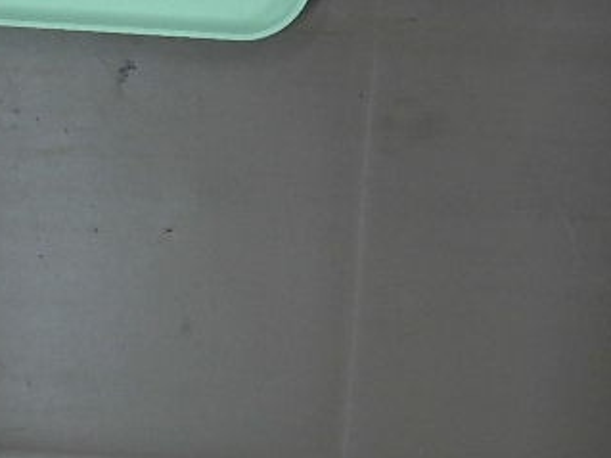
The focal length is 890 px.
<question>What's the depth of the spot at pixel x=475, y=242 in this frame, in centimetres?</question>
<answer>The depth is 45.4 centimetres.</answer>
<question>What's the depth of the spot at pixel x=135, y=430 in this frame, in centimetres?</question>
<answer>The depth is 47.9 centimetres.</answer>
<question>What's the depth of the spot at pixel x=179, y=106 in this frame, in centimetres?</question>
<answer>The depth is 44.2 centimetres.</answer>
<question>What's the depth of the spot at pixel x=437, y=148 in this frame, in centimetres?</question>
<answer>The depth is 44.4 centimetres.</answer>
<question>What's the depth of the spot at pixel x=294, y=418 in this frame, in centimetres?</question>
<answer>The depth is 47.6 centimetres.</answer>
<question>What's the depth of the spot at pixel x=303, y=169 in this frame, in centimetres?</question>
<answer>The depth is 44.8 centimetres.</answer>
